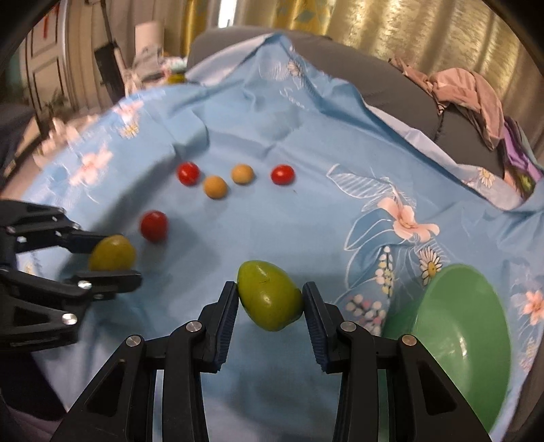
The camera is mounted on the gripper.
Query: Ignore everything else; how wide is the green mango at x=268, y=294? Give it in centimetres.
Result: 3.0 cm
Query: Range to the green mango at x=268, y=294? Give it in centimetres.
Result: 10.3 cm
